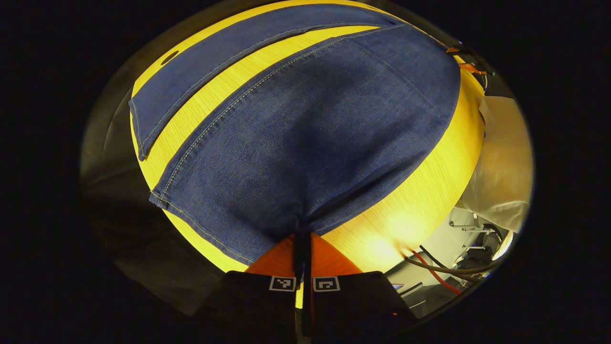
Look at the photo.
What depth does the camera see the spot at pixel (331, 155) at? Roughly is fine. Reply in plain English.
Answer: The depth is 123 millimeters.
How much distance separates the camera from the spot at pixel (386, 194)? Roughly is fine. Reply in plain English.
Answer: Close to 127 millimeters.
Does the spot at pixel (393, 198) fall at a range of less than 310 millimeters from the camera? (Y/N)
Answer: Y
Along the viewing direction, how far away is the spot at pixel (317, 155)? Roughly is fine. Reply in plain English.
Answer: Roughly 123 millimeters.
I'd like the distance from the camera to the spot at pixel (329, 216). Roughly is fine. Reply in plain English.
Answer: Looks like 125 millimeters.
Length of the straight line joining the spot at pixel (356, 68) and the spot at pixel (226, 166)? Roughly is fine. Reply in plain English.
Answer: roughly 168 millimeters
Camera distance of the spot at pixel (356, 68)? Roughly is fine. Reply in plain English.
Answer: The camera is 112 millimeters from the spot at pixel (356, 68).
